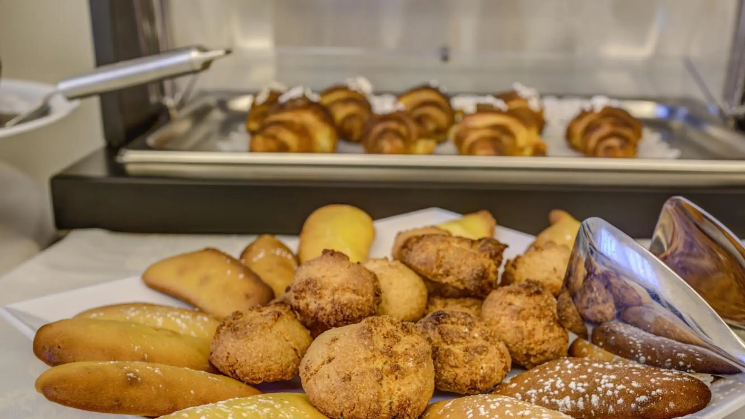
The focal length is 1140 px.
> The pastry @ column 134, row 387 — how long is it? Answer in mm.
95 millimetres
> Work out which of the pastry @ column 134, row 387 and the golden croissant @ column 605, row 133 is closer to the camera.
the pastry
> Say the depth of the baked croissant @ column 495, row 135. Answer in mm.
829 millimetres
